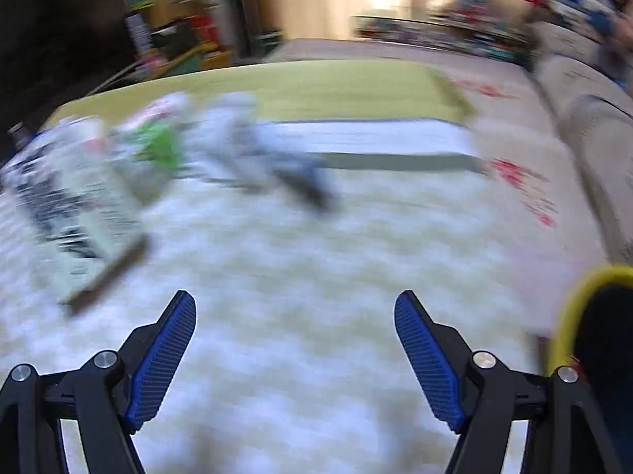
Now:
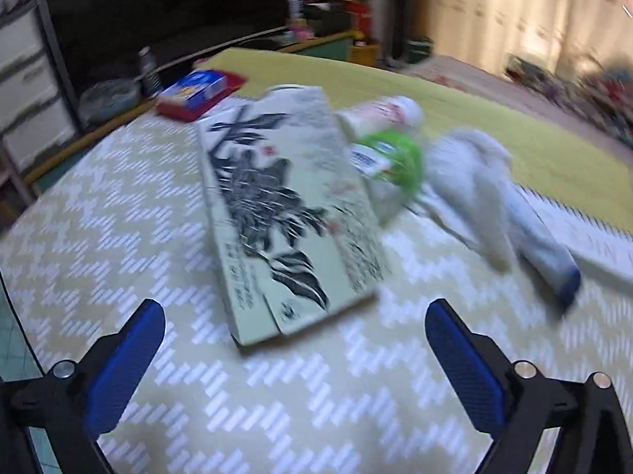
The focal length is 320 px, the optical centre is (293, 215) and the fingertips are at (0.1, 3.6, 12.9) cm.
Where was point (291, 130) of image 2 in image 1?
[58, 150]
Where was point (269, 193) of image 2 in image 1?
[51, 195]
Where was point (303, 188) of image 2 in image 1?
[70, 185]
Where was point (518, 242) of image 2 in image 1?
[268, 164]
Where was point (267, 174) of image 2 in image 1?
[47, 184]
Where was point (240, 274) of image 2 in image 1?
[46, 255]
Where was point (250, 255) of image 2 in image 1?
[46, 240]
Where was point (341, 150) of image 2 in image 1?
[90, 151]
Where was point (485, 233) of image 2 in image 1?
[236, 169]
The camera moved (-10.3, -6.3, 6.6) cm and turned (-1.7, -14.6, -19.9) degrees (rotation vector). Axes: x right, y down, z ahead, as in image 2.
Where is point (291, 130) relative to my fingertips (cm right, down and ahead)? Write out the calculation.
In image 1: (58, 150)
Lens distortion: too large to triangulate
Depth ≈ 16.7 cm
Right of the camera ≈ -0.1 cm
Down from the camera ≈ -4.6 cm
From the fingertips = (right, down, depth) − fingertips = (-0.1, -4.6, 16.7) − (0.1, 3.6, 12.9) = (-0.2, -8.2, 3.8) cm
Between the fingers? no
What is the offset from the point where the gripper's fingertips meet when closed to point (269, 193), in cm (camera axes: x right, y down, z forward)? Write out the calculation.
In image 1: (51, 195)
Lens distortion: too large to triangulate
Depth ≈ 16.3 cm
Right of the camera = (x − centre x) × depth / focal length = (269 − 293) × 16.3 / 320 = -1.2 cm
Down from the camera = (y − centre y) × depth / focal length = (193 − 215) × 16.3 / 320 = -1.1 cm
From the fingertips = (right, down, depth) − fingertips = (-1.2, -1.1, 16.3) − (0.1, 3.6, 12.9) = (-1.3, -4.7, 3.4) cm
Between the fingers? no
